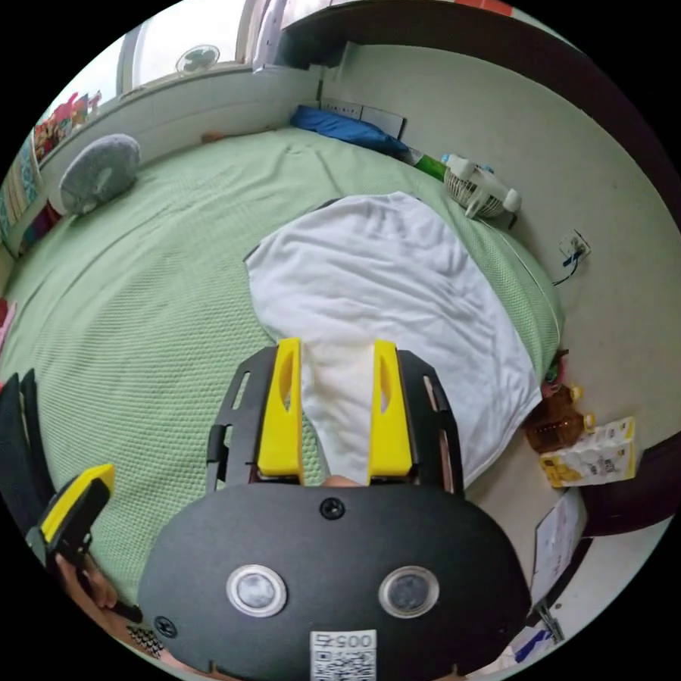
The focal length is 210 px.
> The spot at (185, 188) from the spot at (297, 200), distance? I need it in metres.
0.389
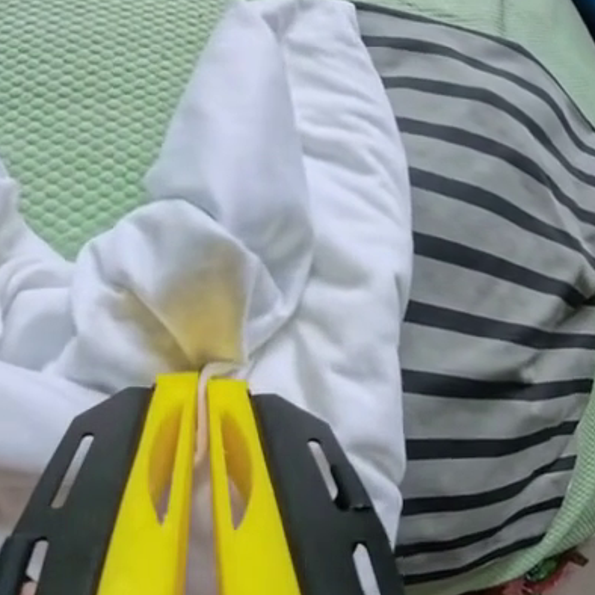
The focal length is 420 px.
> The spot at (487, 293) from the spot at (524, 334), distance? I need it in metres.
0.036
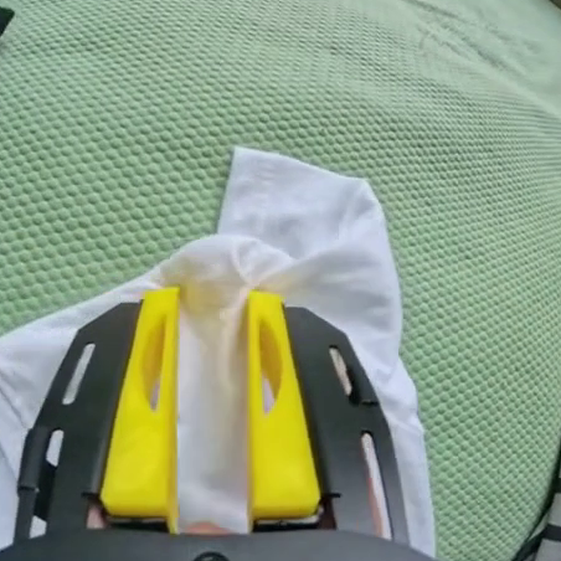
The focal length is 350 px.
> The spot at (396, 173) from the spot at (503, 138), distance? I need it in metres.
0.159
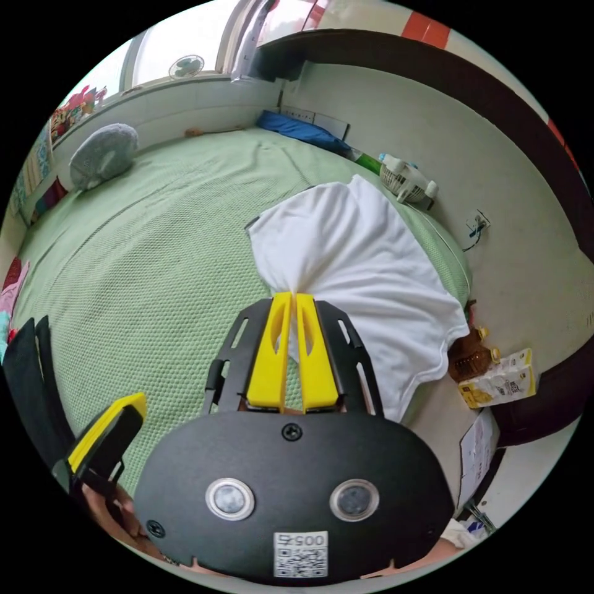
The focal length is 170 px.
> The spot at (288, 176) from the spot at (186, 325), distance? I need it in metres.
0.505
